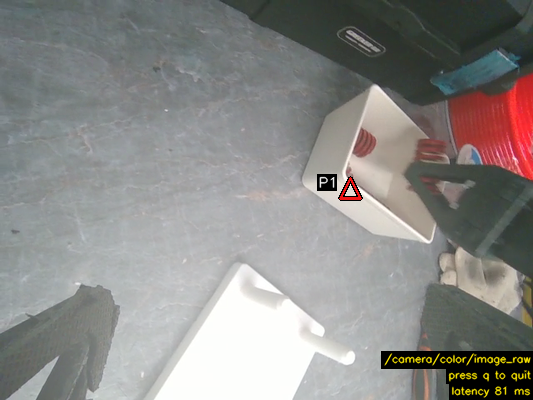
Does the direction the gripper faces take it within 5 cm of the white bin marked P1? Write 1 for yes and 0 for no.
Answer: 0
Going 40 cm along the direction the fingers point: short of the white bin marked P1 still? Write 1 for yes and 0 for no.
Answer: 0
